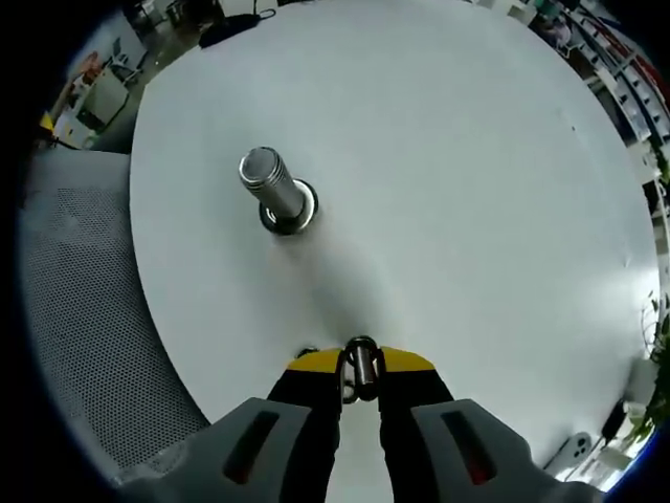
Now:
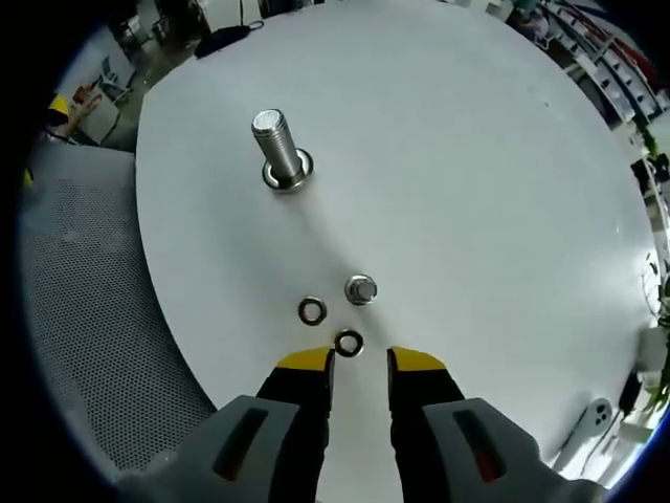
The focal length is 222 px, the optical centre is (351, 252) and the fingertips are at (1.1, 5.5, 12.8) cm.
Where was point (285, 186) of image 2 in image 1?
[287, 227]
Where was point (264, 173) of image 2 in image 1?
[261, 212]
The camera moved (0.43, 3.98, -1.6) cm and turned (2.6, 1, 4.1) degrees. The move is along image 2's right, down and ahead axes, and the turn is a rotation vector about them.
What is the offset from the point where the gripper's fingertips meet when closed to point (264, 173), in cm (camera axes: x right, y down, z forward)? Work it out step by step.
Match in image 1: (261, 212)
Lens distortion: too large to triangulate
Depth ≈ 14.4 cm
Right of the camera ≈ -6.3 cm
Down from the camera ≈ -5.7 cm
From the fingertips = (right, down, depth) - fingertips = (-6.3, -5.7, 14.4) - (1.1, 5.5, 12.8) = (-7.4, -11.2, 1.6) cm
Between the fingers? no
